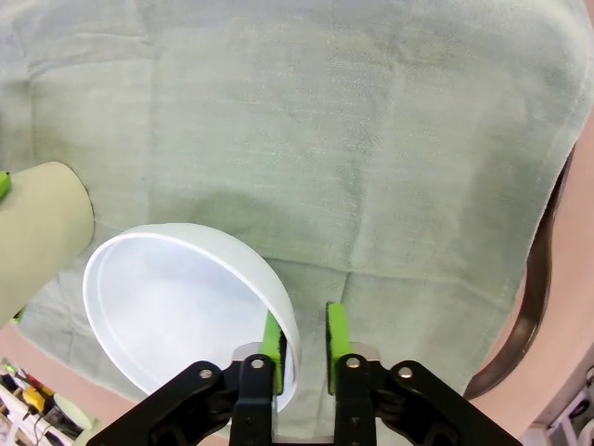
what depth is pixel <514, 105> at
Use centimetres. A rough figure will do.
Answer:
about 12 cm
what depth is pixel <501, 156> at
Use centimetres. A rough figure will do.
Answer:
about 13 cm
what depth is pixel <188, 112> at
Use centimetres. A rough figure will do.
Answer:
about 15 cm
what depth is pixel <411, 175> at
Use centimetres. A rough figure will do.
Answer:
about 14 cm
